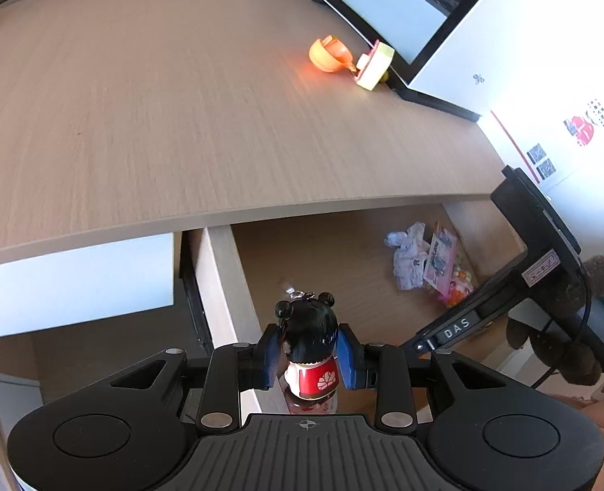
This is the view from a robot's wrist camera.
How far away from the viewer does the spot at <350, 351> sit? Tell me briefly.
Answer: Roughly 11.0 cm.
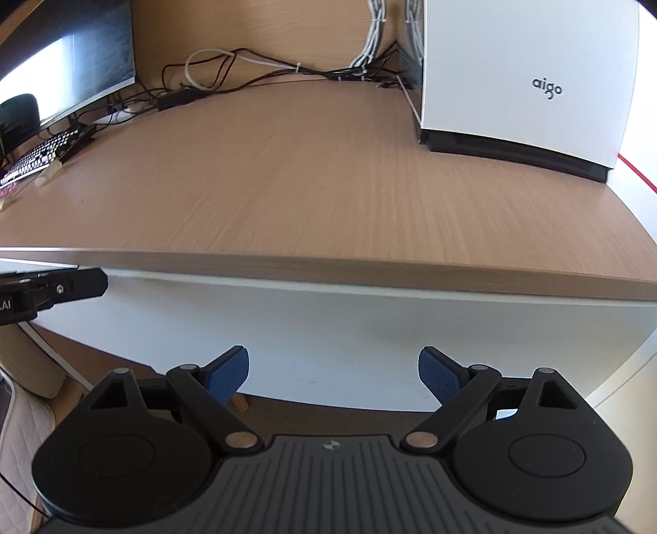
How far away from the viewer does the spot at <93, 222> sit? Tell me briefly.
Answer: Roughly 18.7 cm.
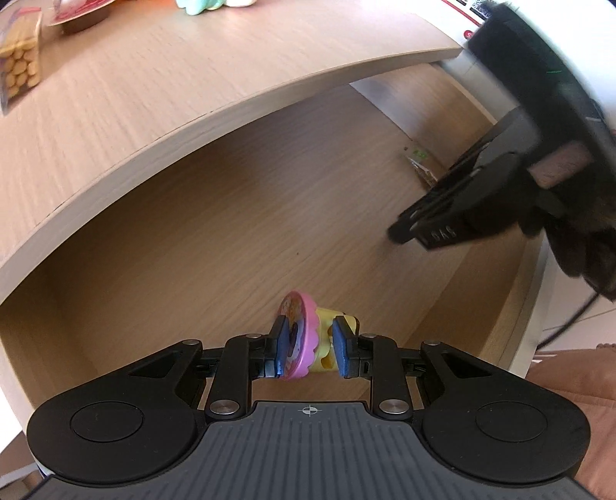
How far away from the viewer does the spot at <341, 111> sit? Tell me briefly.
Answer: Roughly 28.1 cm.
